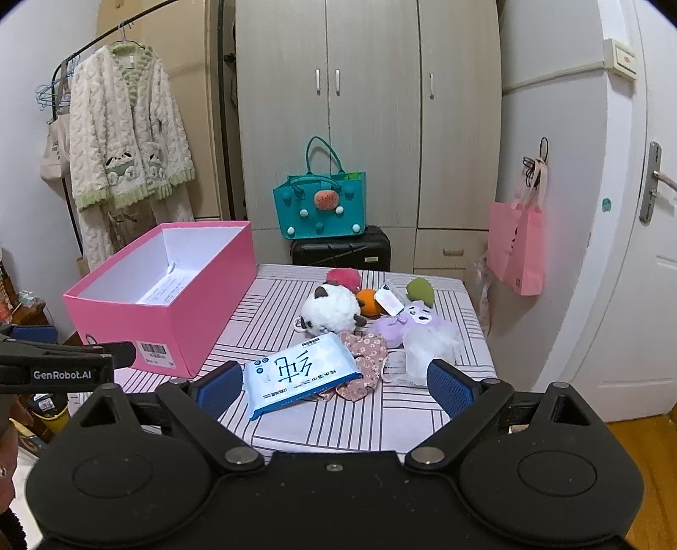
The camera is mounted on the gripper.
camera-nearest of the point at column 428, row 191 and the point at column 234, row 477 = point at column 234, row 477
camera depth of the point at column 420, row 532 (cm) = 4.0
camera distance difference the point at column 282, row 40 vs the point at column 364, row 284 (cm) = 31.8
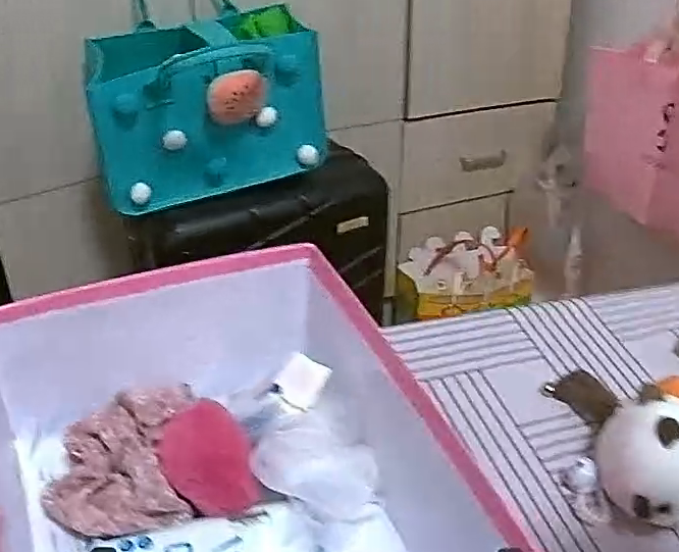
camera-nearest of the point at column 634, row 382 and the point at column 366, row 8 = point at column 634, row 382
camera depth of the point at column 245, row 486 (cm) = 37.6
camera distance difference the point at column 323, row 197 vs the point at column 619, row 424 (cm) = 59.8
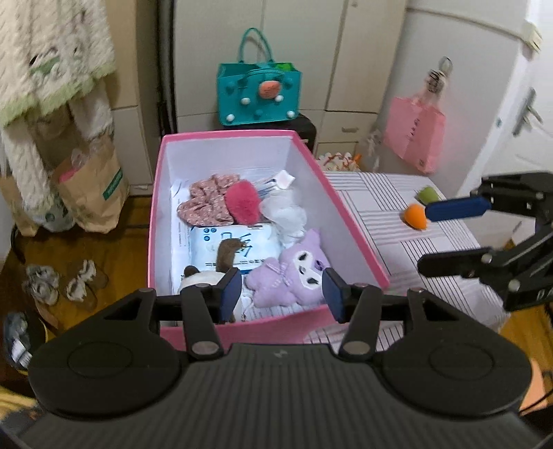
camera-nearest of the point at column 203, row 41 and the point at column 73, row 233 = point at column 203, row 41
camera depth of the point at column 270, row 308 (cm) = 28.7
